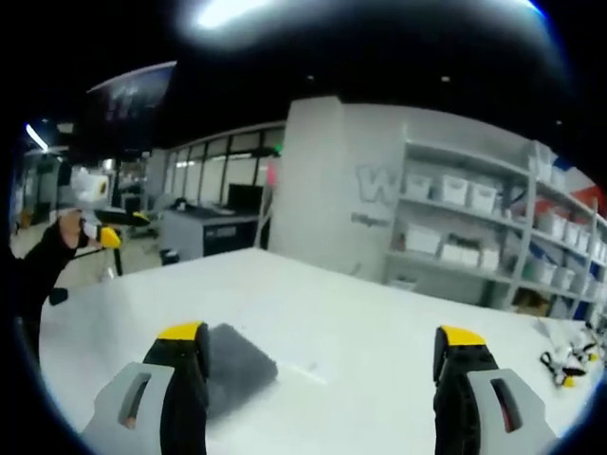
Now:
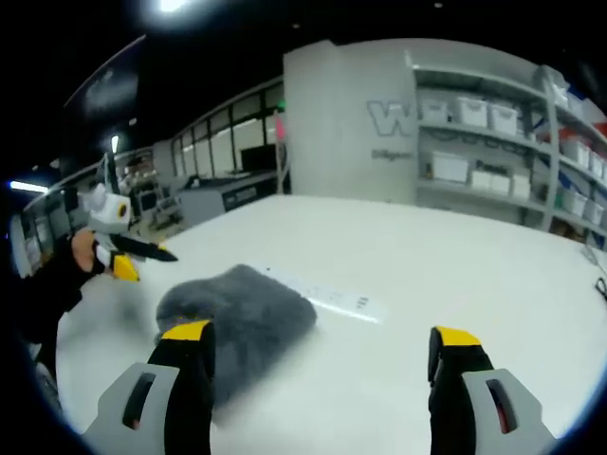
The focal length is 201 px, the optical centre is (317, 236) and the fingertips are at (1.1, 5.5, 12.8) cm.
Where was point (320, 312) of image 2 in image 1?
[278, 371]
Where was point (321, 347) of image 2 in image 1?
[277, 399]
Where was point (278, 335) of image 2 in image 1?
[243, 384]
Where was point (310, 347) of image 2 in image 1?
[267, 399]
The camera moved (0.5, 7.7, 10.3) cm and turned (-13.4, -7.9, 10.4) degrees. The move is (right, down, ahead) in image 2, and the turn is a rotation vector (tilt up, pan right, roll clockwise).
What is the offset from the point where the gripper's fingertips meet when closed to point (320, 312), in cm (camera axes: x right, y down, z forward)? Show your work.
Same point in image 1: (278, 371)
Lens distortion: too large to triangulate
Estimated depth ≈ 28.2 cm
Right of the camera ≈ 0.4 cm
Down from the camera ≈ 11.2 cm
From the fingertips = (right, down, depth) − fingertips = (0.4, 11.2, 28.2) − (1.1, 5.5, 12.8) = (-0.7, 5.7, 15.4) cm
Is that point where the fingertips would close? no
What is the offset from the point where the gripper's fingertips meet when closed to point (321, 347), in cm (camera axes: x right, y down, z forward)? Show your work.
Same point in image 1: (277, 399)
Lens distortion: too large to triangulate
Estimated depth ≈ 22.3 cm
Right of the camera ≈ 0.6 cm
Down from the camera ≈ 13.9 cm
From the fingertips = (right, down, depth) − fingertips = (0.6, 13.9, 22.3) − (1.1, 5.5, 12.8) = (-0.5, 8.4, 9.5) cm
Is that point where the fingertips would close? no
